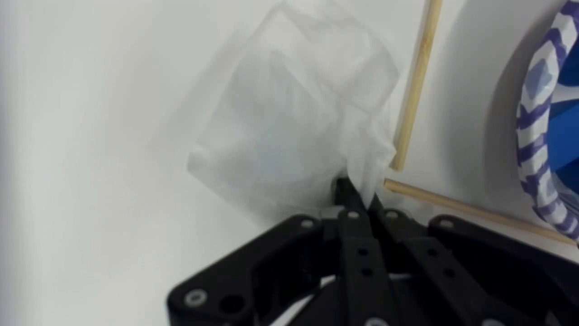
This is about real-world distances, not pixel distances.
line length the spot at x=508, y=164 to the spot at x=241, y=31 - 17.0 cm
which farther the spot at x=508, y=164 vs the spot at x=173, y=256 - the spot at x=508, y=164
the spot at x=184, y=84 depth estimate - 15.3 cm
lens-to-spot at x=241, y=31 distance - 15.4 cm
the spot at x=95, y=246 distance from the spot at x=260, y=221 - 8.0 cm
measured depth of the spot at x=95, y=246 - 15.9 cm
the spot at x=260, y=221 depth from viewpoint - 17.2 cm
